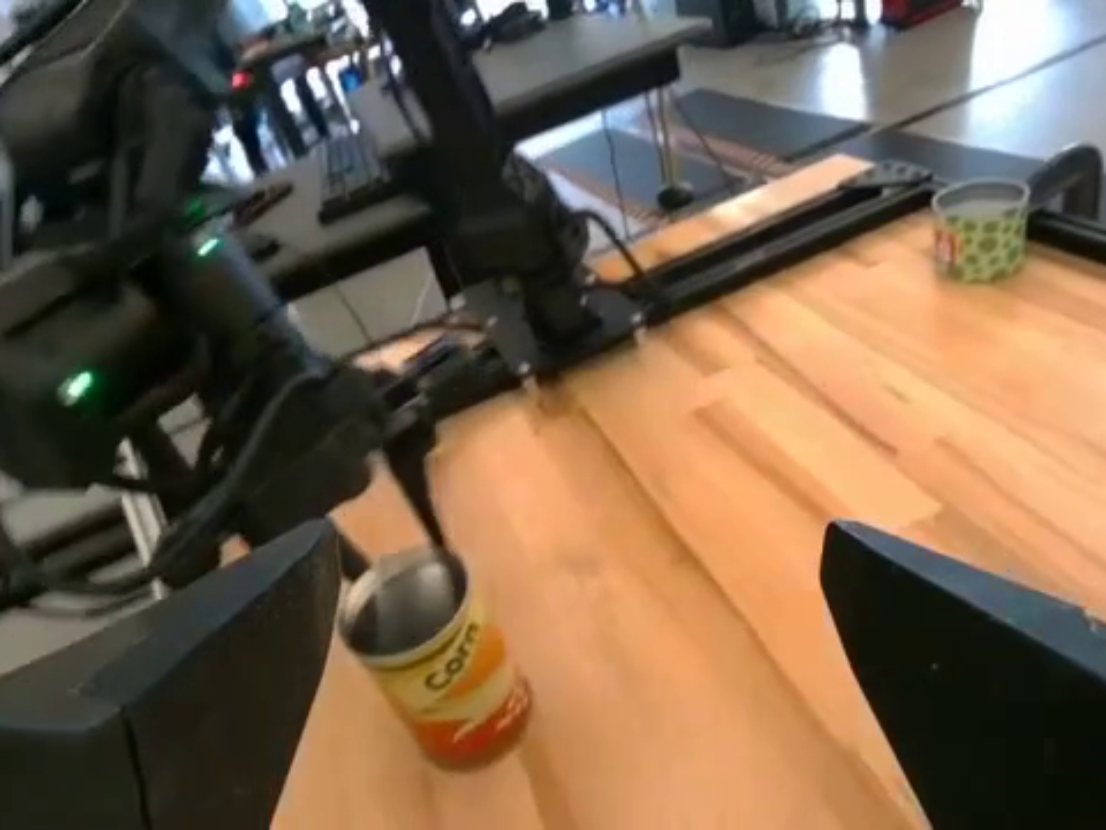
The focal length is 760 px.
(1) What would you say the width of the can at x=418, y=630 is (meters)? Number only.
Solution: 0.059
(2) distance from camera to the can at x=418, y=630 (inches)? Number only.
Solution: 13.3
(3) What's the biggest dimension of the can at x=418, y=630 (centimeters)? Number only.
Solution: 11.2
